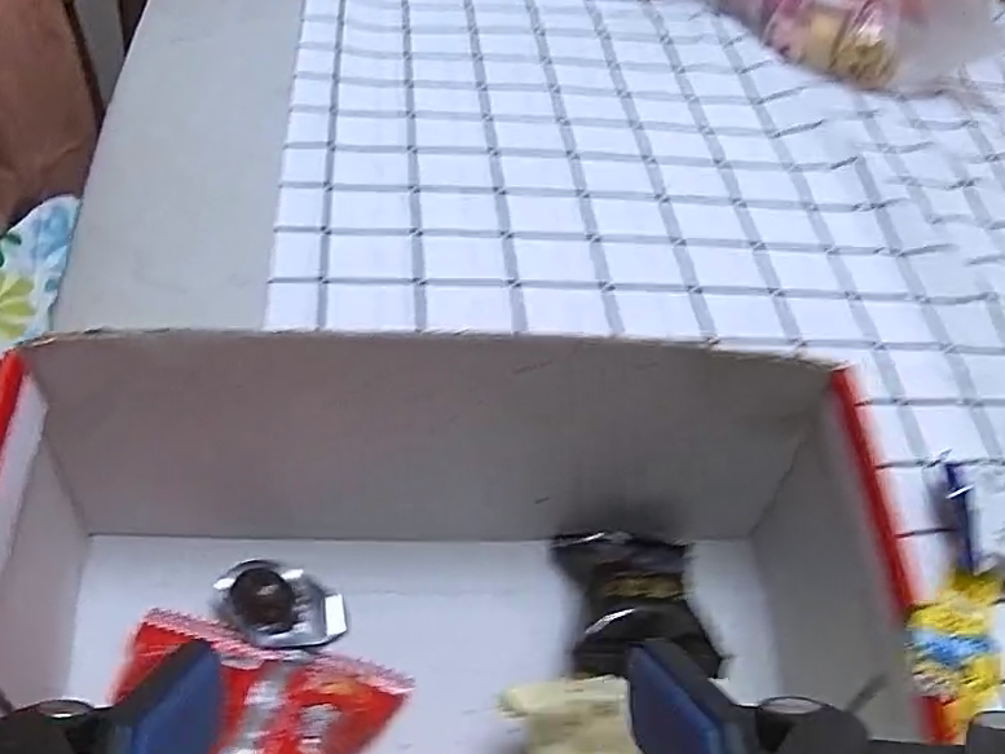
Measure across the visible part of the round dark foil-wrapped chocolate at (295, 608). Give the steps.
True size ≈ 5.0 cm
Endpoints: (213, 595), (346, 617)
Apparent size = √((346 - 213)² + (617 - 595)²) = 135 px
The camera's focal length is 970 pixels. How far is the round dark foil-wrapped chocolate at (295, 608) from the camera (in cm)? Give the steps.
Depth = focal length × true size / apparent size = 970 × 5.0 / 135 = 35.9 cm
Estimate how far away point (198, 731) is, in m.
0.13
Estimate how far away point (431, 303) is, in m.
0.47
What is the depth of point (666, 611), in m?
0.32
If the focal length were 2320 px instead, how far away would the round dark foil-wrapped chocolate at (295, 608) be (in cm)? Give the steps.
Depth = focal length × true size / apparent size = 2320 × 5.0 / 135 = 85.9 cm
